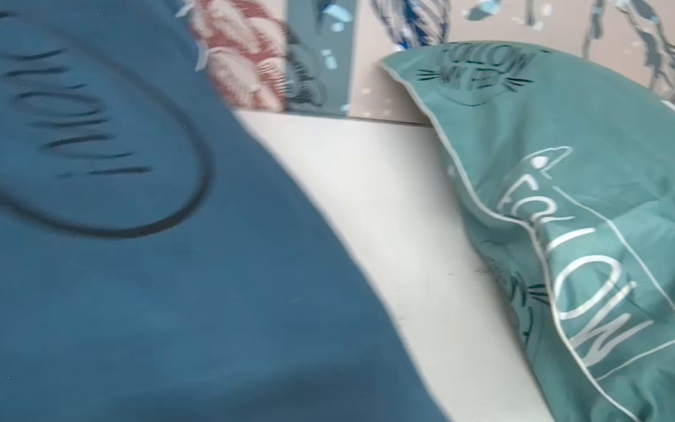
Please give distance of pixel (665, 183) from pixel (80, 253). Measure in centimeters. Answer in JSON. Answer: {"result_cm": 35.6}
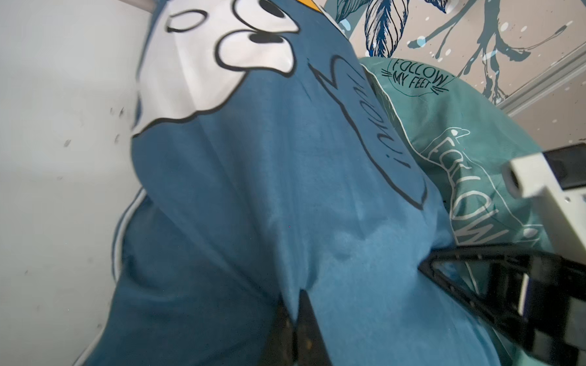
Please give distance of pixel (70, 194) from pixel (342, 71). Measure in centimeters. Answer in JSON. Answer: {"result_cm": 28.2}
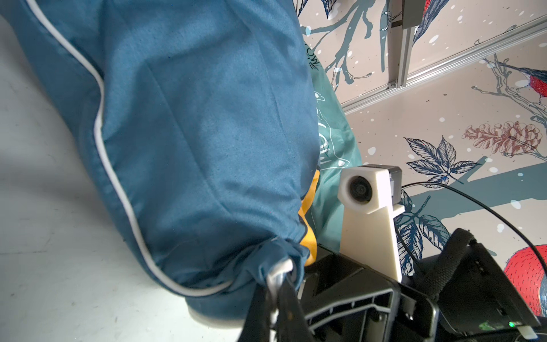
Please give distance of pixel (354, 300) from pixel (370, 123). Measure in centimeters. Answer in JSON. Answer: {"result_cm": 85.4}
